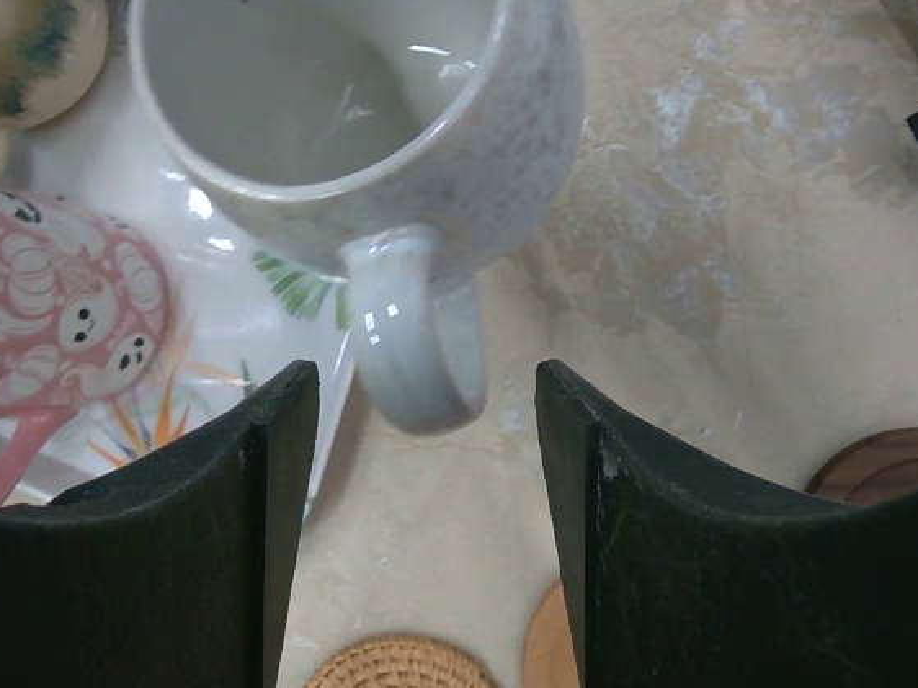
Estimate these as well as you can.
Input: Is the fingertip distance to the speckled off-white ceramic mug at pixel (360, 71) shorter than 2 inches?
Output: No
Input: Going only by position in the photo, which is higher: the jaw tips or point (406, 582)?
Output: The jaw tips
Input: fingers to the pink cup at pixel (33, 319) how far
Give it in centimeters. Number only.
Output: 14.0
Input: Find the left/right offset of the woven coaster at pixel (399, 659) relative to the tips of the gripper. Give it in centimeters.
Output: left: 1.1
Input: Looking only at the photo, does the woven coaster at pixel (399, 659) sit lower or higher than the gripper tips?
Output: Lower
